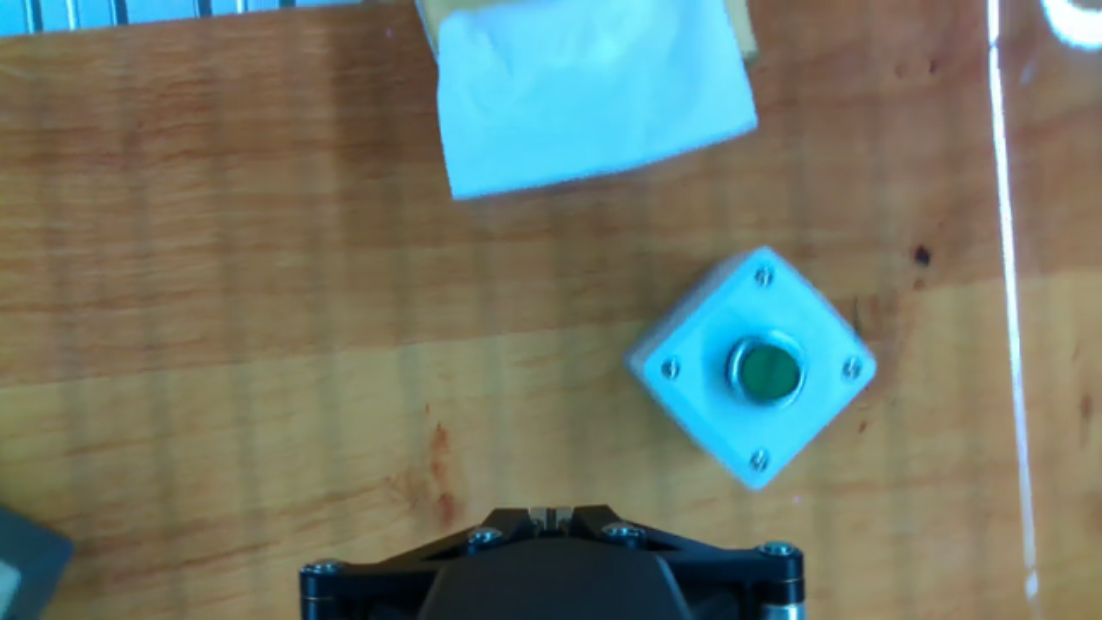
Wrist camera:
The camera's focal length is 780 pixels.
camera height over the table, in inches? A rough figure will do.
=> 15 in
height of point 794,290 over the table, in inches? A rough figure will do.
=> 3 in
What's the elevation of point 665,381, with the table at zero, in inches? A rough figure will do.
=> 3 in
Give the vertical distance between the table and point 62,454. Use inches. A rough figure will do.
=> 0 in
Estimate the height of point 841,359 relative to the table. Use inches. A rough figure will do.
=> 3 in
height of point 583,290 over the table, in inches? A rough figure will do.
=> 0 in
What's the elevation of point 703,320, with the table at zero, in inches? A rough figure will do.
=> 3 in
